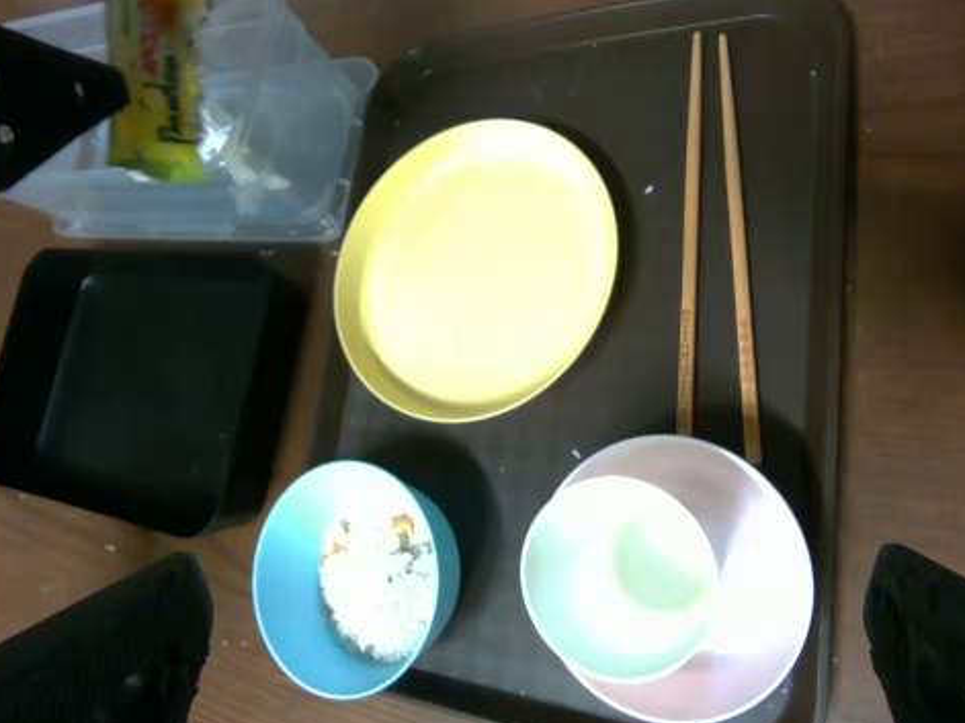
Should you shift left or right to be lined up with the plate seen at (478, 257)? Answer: Left.
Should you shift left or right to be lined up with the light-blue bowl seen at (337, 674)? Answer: Left.
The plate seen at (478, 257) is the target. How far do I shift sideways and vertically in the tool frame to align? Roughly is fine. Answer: Left by 3 centimeters, then down by 4 centimeters.
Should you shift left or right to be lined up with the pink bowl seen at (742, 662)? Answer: Right.
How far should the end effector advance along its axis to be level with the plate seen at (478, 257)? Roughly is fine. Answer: 33 centimeters.
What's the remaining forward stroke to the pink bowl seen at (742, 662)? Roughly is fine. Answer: 14 centimeters.
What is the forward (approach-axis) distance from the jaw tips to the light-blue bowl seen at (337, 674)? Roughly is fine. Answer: 18 centimeters.
